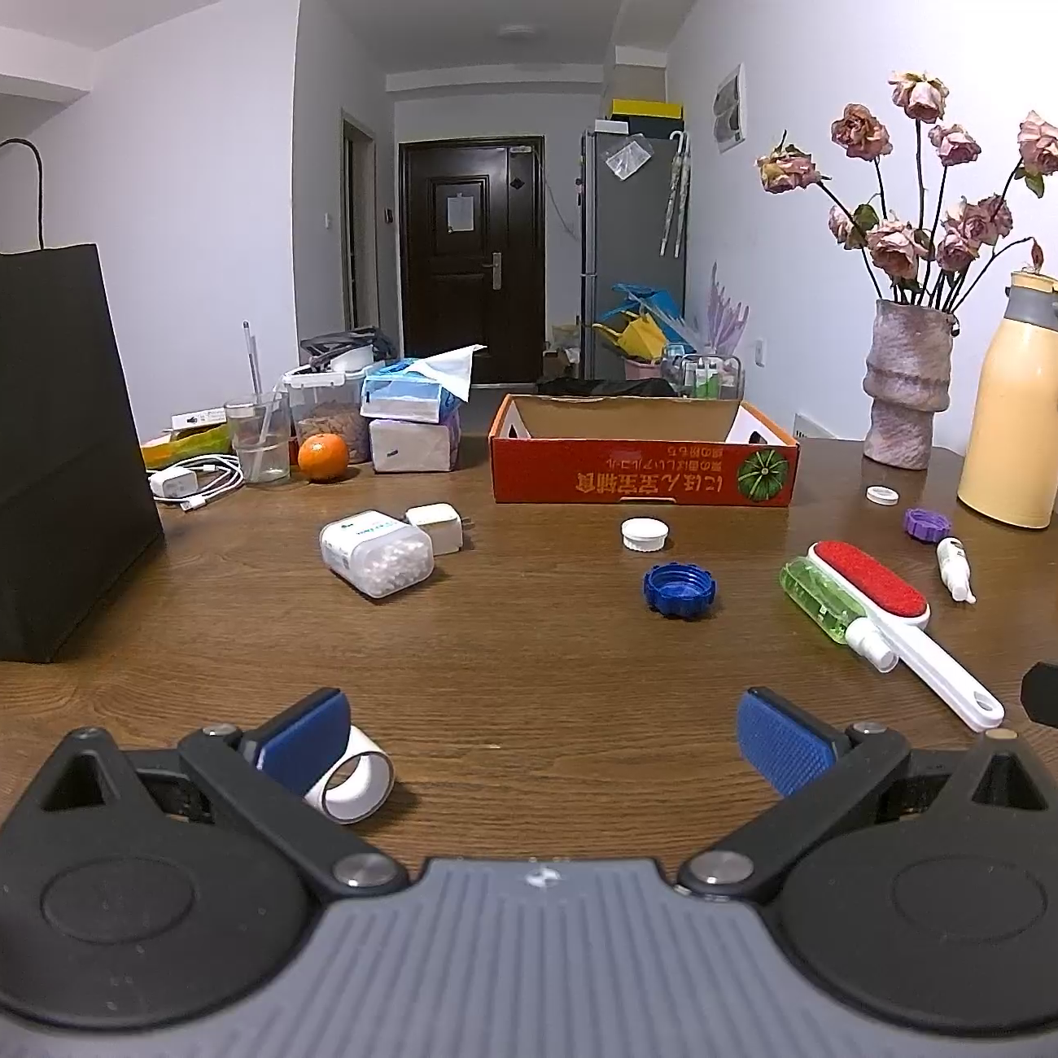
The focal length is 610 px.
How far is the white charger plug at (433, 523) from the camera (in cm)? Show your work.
Physical size ≈ 4.5 cm
Edge pixels: (431, 505), (439, 555)
Size in pixels = √((439 - 431)² + (555 - 505)²) = 51 px
Depth = focal length × physical size / size in pixels = 610 × 4.5 / 51 = 53.8 cm
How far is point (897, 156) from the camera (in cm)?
99.8
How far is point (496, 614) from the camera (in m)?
0.441
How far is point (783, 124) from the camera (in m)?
1.547
